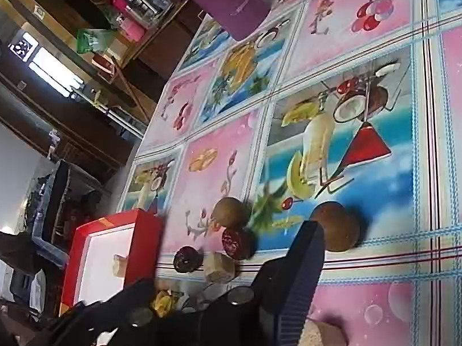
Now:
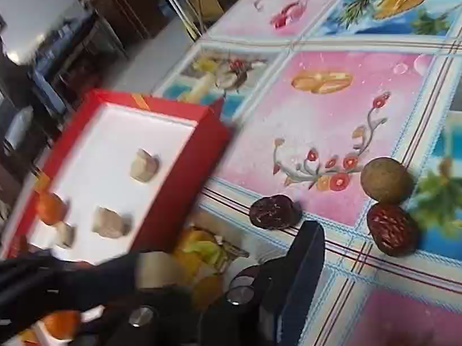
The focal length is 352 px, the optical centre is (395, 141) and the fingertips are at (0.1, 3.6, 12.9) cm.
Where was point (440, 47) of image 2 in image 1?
[262, 100]
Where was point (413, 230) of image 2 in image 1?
[248, 238]
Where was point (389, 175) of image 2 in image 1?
[227, 208]
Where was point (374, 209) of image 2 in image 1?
[223, 233]
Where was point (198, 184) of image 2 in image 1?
[153, 263]
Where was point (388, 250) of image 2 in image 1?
[234, 257]
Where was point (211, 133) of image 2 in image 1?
[147, 225]
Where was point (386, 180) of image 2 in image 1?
[225, 212]
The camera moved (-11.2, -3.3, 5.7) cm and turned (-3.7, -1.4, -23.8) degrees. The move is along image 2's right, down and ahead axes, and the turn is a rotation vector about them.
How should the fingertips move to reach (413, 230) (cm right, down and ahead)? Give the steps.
Match in image 1: (248, 238)
Lens distortion: too large to triangulate
Depth ≈ 14.8 cm
Right of the camera = (x - centre x) * depth / focal length = (413 - 395) * 14.8 / 352 = 0.8 cm
Down from the camera = (y - centre y) * depth / focal length = (230 - 141) * 14.8 / 352 = 3.7 cm
Offset = (right, down, depth) - fingertips = (0.8, 3.7, 14.8) - (0.1, 3.6, 12.9) = (0.7, 0.1, 1.9) cm
Would the fingertips close on that exact spot? no
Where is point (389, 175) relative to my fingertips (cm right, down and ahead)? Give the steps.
Match in image 1: (227, 208)
Lens distortion: too large to triangulate
Depth ≈ 16.2 cm
Right of the camera = (x - centre x) * depth / focal length = (389 - 395) * 16.2 / 352 = -0.3 cm
Down from the camera = (y - centre y) * depth / focal length = (175 - 141) * 16.2 / 352 = 1.6 cm
Offset = (right, down, depth) - fingertips = (-0.3, 1.6, 16.2) - (0.1, 3.6, 12.9) = (-0.4, -2.0, 3.3) cm
Would the fingertips close on that exact spot? no
